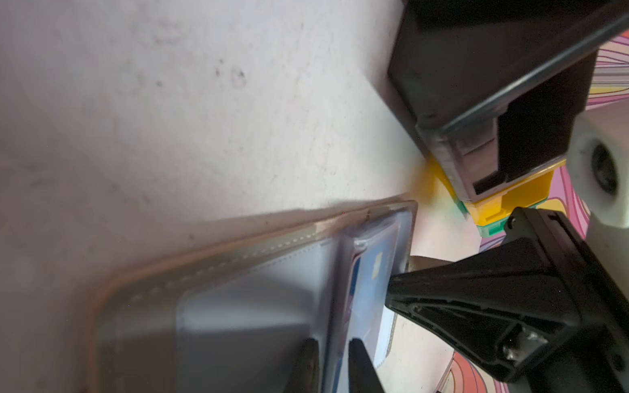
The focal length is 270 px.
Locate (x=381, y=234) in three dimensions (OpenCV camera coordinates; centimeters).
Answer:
(3.0, 1.6, 11.7)

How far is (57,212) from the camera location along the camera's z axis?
4.5 cm

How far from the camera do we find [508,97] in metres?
0.08

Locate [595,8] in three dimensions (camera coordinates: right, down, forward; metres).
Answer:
(0.081, -0.051, 0.073)

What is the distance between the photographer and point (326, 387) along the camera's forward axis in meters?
0.11

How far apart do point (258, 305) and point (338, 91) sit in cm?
6.5

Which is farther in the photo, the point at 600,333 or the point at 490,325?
the point at 490,325

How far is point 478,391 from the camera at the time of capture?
0.67m

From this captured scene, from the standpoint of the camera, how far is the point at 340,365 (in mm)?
108

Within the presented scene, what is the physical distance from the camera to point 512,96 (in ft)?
0.27

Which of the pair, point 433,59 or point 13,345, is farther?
point 433,59

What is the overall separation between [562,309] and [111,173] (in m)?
0.16

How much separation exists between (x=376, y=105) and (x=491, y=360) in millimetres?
139

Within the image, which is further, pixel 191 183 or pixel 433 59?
pixel 433 59

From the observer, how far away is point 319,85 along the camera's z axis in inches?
3.12

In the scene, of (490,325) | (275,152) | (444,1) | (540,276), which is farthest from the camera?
(490,325)

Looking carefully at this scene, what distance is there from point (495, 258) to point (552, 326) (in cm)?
3.4

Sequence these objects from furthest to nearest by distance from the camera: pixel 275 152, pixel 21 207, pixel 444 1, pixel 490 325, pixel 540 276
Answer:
pixel 490 325
pixel 540 276
pixel 444 1
pixel 275 152
pixel 21 207

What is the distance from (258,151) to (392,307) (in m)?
0.12

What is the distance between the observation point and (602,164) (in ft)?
0.29

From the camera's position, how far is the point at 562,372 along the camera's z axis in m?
0.12

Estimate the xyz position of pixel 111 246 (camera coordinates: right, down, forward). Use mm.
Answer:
(-36, 8, 51)

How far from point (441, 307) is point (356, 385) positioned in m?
0.09
